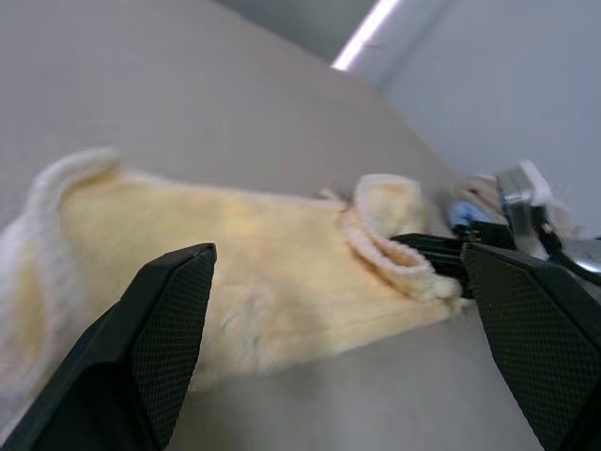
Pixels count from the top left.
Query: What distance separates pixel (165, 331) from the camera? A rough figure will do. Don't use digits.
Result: Three inches
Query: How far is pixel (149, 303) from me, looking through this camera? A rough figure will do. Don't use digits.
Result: Three inches
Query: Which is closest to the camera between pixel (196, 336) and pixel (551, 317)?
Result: Pixel (551, 317)
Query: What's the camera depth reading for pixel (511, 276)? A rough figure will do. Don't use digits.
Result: Three inches
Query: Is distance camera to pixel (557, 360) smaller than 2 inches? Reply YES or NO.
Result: NO
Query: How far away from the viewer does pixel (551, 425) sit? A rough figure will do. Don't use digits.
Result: Three inches
